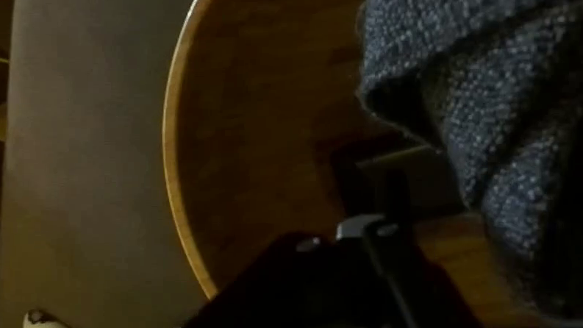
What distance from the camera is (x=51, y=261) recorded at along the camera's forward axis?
610 mm

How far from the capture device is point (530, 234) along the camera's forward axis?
0.129 m

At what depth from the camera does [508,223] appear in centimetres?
13.3

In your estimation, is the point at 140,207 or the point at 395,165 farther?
the point at 140,207

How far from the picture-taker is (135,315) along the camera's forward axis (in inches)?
22.32

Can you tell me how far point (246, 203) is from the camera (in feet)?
1.036

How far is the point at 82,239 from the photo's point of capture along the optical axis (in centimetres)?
56.7

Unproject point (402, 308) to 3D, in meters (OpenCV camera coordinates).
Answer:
(0.019, 0.025, 0.092)

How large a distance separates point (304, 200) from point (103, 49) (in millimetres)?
230

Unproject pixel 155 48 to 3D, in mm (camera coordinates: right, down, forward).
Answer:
(-103, -90, 431)

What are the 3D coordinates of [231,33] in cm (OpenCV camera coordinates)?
(-3.0, -6.7, 27.9)

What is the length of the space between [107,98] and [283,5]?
0.779ft

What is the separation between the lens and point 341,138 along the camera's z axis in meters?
0.346

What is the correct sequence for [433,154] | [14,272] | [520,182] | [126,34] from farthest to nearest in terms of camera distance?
1. [14,272]
2. [126,34]
3. [433,154]
4. [520,182]

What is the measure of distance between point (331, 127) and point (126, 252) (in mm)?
285

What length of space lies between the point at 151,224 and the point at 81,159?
89mm

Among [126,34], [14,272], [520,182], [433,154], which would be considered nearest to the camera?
[520,182]

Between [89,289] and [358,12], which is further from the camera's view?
[89,289]

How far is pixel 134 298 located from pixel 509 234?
483 mm

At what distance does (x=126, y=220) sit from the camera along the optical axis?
0.523 m

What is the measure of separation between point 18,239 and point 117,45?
0.290m

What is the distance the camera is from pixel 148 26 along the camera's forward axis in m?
0.426
